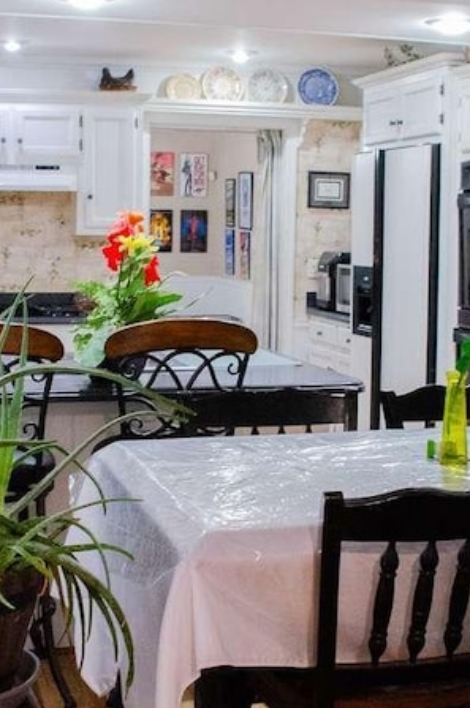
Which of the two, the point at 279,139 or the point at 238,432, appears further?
the point at 279,139

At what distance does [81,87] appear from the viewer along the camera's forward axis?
721cm

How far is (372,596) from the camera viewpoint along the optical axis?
7.09ft

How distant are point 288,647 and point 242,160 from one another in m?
7.90

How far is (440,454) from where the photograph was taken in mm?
2713

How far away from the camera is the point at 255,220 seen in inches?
330

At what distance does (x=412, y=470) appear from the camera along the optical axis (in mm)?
2651

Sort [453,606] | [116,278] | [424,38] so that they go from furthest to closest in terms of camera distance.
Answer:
1. [424,38]
2. [116,278]
3. [453,606]

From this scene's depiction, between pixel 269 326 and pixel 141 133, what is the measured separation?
5.51 ft

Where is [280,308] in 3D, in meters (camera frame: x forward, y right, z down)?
(7.85, 0.30, -0.29)

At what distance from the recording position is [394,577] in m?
2.07

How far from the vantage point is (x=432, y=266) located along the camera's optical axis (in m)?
5.98

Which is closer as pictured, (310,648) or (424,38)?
(310,648)

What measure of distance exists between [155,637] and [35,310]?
17.1 ft

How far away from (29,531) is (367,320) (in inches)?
197

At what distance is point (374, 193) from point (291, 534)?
4591 mm

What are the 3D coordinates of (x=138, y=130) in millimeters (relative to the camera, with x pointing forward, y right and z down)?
(7126, -565, -1308)

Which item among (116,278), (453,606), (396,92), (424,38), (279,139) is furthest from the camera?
(279,139)

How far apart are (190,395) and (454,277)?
2.69 metres

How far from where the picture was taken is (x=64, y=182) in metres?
7.06

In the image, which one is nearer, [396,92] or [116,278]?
[116,278]

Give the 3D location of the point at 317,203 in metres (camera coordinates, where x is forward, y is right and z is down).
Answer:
(7.62, 0.52, -0.94)

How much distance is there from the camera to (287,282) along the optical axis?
7.70 metres
